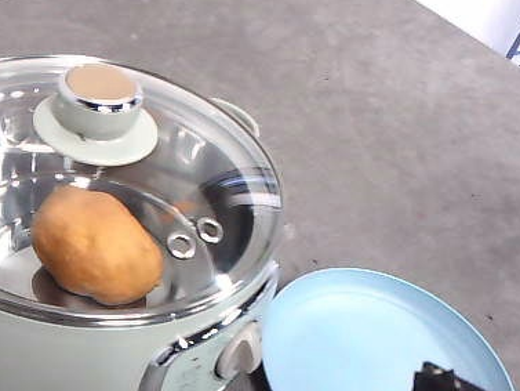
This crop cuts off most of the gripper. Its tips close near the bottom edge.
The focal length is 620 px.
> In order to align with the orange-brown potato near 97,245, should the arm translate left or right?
left
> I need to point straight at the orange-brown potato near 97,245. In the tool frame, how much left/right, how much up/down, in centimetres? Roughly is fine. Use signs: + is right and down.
[-7, 5]
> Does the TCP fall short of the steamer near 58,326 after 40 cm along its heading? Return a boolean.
False
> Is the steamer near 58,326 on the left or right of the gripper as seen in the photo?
left
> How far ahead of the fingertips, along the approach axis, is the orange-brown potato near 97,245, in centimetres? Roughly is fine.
24
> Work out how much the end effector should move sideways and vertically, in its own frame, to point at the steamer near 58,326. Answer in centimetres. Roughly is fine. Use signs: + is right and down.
[-7, 6]
